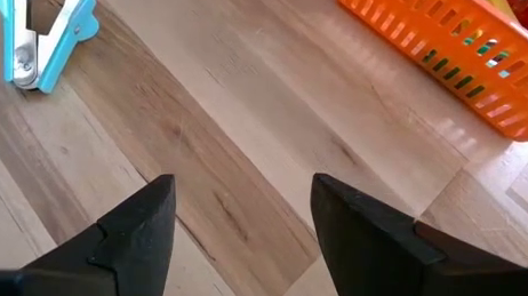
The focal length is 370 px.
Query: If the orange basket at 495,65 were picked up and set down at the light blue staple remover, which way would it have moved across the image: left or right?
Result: left
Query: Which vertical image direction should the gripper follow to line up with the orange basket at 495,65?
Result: up
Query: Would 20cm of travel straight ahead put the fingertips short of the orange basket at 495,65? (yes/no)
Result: no
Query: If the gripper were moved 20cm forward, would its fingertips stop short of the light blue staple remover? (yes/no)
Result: no
